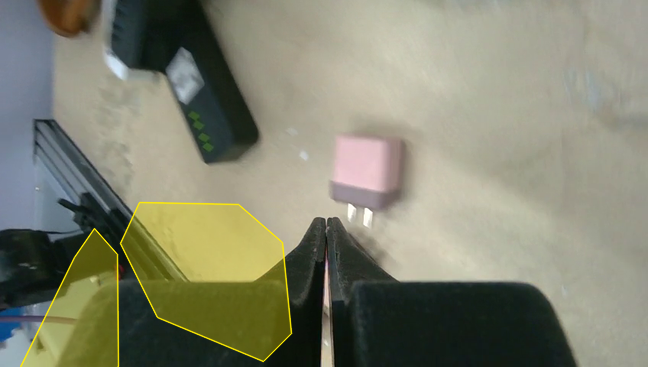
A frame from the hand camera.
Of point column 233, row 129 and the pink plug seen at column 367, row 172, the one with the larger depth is point column 233, row 129.
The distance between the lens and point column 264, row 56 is 27.3 cm.
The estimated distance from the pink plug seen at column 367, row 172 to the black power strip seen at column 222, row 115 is 13.5 cm.
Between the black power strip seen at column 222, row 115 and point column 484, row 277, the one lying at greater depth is the black power strip seen at column 222, row 115.
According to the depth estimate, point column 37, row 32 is 50.7 cm from the camera.
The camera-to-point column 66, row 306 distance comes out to 60.3 cm.
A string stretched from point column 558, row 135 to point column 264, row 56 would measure 21.6 cm.
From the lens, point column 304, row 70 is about 25.3 cm away.
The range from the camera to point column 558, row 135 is 17.2 cm.
